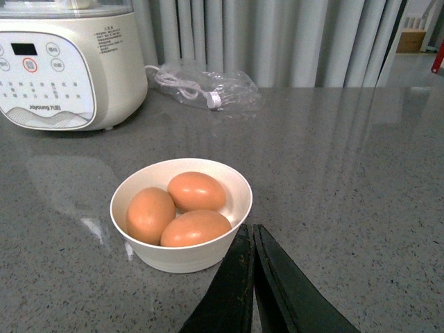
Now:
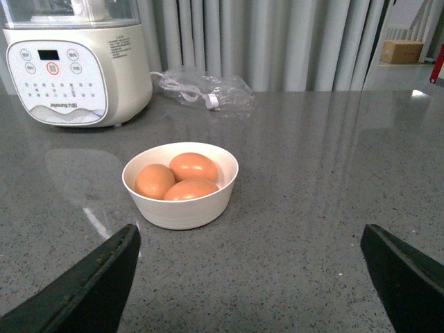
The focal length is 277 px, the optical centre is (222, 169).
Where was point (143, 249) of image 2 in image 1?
[136, 301]
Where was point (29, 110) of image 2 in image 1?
[5, 113]
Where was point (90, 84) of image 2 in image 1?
[75, 84]
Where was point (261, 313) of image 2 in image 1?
out of view
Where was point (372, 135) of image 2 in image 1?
[395, 142]
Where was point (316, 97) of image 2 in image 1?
[326, 95]
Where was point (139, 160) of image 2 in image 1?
[131, 184]
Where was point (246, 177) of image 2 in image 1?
[257, 197]
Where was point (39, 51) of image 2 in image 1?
[13, 45]
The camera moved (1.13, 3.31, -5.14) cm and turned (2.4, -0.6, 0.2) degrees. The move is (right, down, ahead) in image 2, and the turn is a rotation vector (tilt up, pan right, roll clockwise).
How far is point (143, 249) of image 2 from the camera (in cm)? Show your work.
Same point in image 1: (136, 301)
Lens distortion: small
Corrected for the turn = (136, 301) rotated by (-2.4, 0.6, -0.2) degrees = (138, 315)
Disparity in y = 315 - 249 = 66 px
Pixels from centre = 315 - 169 = 146 px
Depth = (focal length * move down - pixels from centre * move ahead) / disparity = (277 * 3.31 - 146 * (-5.14)) / 66 = (916.87 - (-750.44)) / 66 = 1667.31 / 66 = 25.3 cm
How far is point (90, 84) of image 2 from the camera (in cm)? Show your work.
Same point in image 1: (75, 84)
Lens distortion: small
Corrected for the turn = (75, 84) rotated by (-2.4, 0.6, -0.2) degrees = (80, 97)
Disparity in y = 97 - 84 = 13 px
Pixels from centre = 97 - 169 = -72 px
Depth = (focal length * move down - pixels from centre * move ahead) / disparity = (277 * 3.31 - (-72) * (-5.14)) / 13 = (916.87 - 370.08) / 13 = 546.79 / 13 = 42.1 cm
